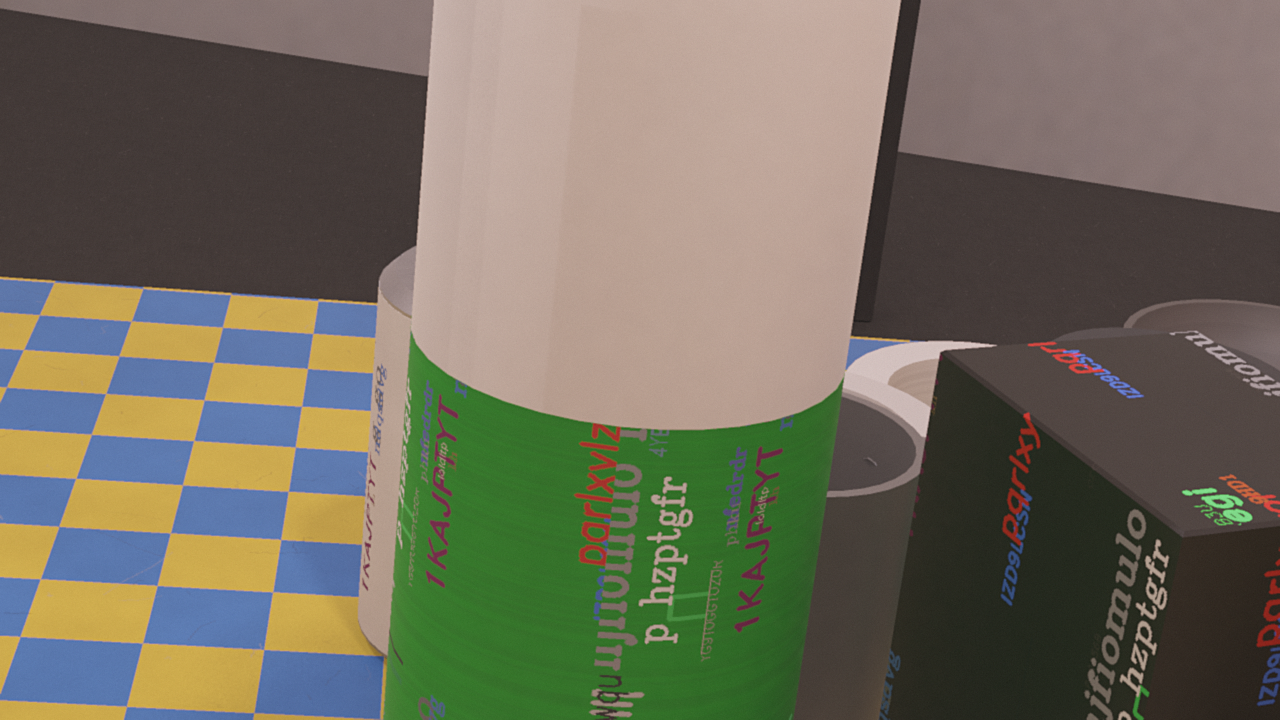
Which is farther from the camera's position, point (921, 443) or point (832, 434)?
point (921, 443)

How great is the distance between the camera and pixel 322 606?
662 millimetres

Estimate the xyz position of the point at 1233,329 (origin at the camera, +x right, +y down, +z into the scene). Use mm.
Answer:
(234, -12, 901)

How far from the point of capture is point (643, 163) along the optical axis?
1.320ft

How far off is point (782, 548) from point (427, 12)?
391.1cm

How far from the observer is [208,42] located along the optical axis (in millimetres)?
4378

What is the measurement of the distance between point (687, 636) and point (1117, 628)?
0.081 meters

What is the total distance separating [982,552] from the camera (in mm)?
465

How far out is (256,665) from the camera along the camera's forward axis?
0.628m

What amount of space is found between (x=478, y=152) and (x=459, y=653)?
0.334ft

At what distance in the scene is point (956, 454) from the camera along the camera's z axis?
1.549 ft

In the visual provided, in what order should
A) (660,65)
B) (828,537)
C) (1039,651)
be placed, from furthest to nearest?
(828,537)
(1039,651)
(660,65)

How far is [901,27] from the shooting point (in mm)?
3186

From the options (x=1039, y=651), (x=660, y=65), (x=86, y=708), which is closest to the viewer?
(x=660, y=65)

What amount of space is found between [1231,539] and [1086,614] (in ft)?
0.117

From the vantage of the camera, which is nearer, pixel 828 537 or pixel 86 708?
pixel 828 537

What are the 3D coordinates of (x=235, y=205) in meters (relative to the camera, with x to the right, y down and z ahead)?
(-0.626, -0.239, 3.544)

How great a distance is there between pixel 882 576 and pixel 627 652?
0.141 metres

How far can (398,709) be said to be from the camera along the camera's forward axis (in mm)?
474

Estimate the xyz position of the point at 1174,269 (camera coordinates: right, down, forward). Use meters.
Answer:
(0.871, -0.147, 3.729)

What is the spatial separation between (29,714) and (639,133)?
0.283 m

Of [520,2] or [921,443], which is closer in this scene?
[520,2]

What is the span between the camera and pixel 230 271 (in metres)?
3.284
